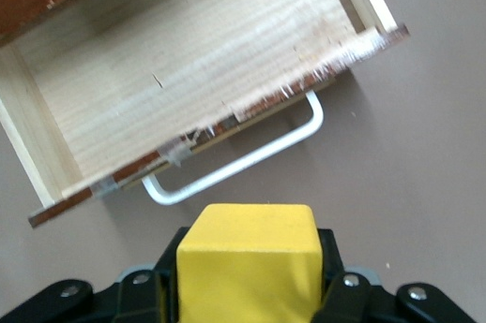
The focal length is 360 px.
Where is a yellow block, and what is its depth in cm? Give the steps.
Position in the image: (249, 257)
Opposite edges: (178, 271), (321, 271)
Apparent size = 321 - 178 = 143 px
Actual size ≈ 4.8 cm
Depth = focal length * actual size / apparent size = 360 * 4.8 / 143 = 12.1 cm
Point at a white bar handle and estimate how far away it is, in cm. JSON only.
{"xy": [163, 197], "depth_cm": 31.8}
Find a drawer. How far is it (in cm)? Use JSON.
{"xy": [249, 11], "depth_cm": 33.5}
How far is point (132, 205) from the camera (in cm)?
46.5
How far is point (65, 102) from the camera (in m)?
0.349
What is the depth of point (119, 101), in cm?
34.5
